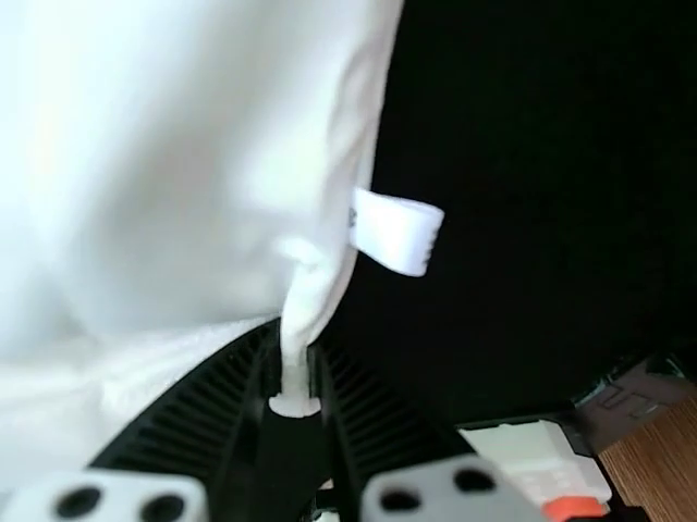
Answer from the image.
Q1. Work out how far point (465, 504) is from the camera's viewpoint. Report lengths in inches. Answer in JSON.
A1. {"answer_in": 3.4}

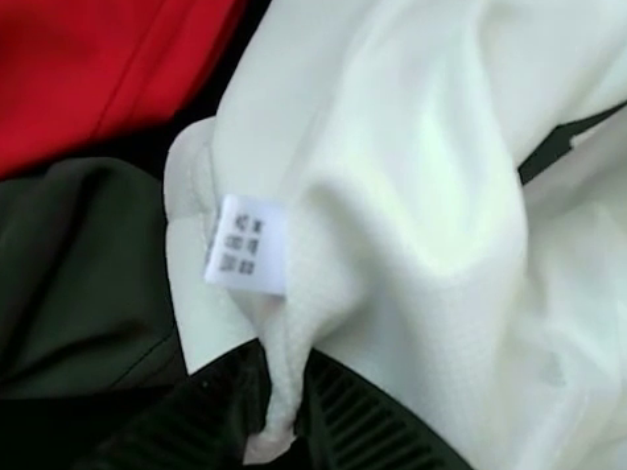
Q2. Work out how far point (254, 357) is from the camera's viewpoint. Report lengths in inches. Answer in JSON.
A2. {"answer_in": 4.5}

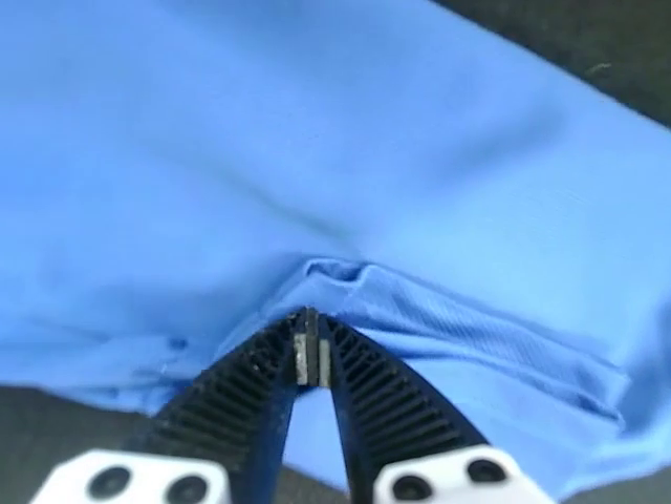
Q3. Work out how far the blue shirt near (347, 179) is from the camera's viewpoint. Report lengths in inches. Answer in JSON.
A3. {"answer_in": 5.1}

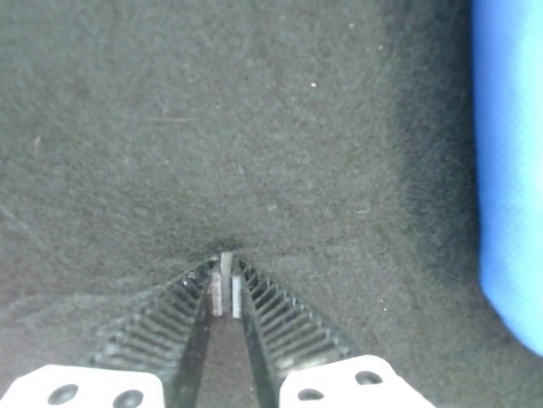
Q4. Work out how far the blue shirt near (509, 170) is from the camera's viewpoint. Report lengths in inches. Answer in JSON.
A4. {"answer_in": 4.7}

